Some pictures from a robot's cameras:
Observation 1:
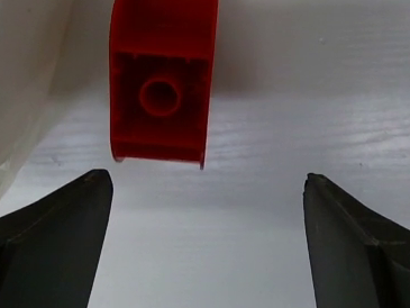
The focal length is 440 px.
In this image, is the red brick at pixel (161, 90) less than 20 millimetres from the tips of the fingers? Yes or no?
No.
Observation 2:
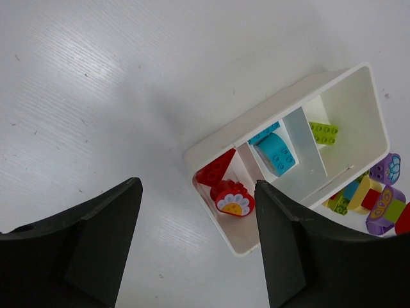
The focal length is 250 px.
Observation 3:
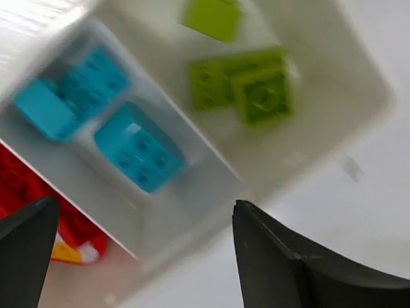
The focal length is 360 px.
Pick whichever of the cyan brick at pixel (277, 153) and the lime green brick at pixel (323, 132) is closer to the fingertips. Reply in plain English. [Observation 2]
Of the cyan brick at pixel (277, 153) and the lime green brick at pixel (323, 132), the one the claw is nearest to is the cyan brick.
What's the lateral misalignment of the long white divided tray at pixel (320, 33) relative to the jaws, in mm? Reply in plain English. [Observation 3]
The arm's lateral step to align the jaws with the long white divided tray at pixel (320, 33) is 97 millimetres right.
